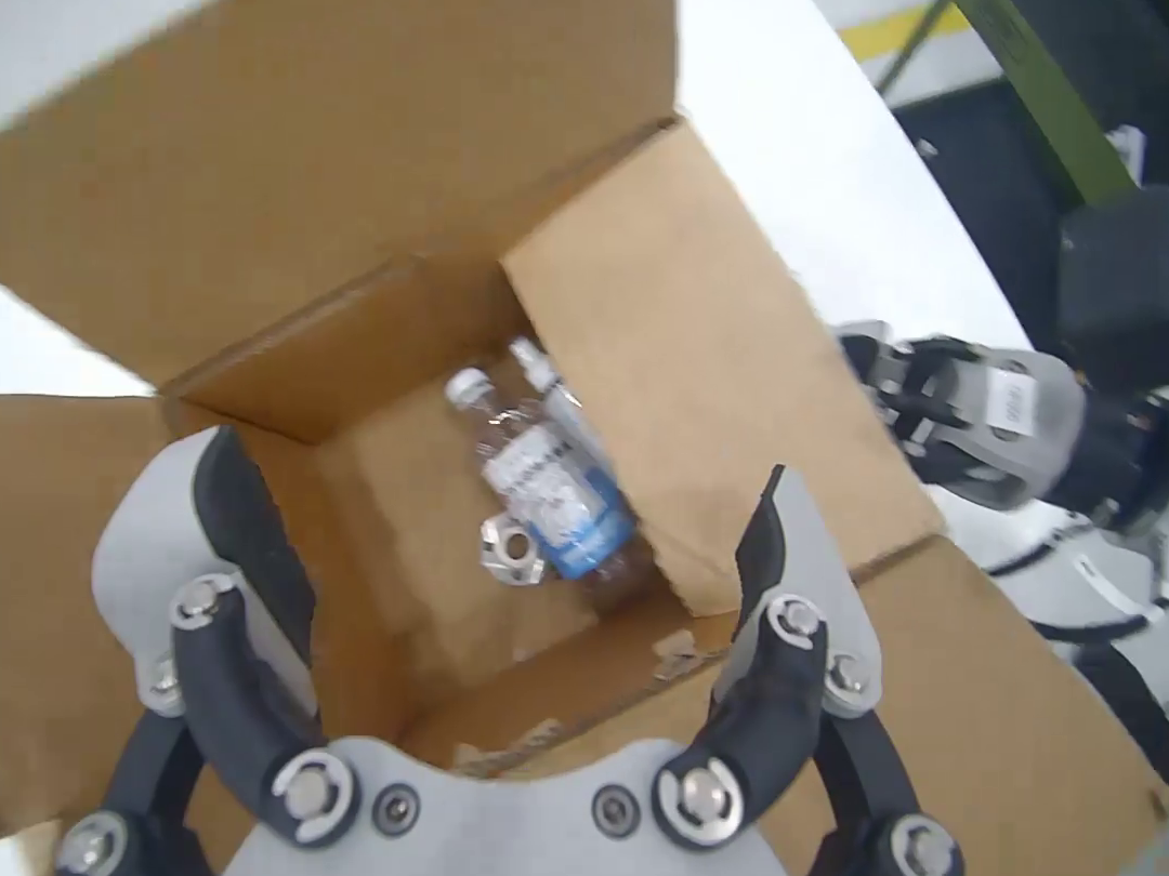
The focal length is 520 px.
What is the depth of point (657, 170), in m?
0.261
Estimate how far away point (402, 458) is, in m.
0.405
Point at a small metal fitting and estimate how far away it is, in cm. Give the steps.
Position in the image: (509, 555)
Endpoints: (485, 521), (531, 586)
Span in pixels = √((531 - 485)² + (586 - 521)²) = 80 px
Physical span ≈ 5.6 cm
Depth = focal length × physical span / span in pixels = 520 × 5.6 / 80 = 36.4 cm
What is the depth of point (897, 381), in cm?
26.0
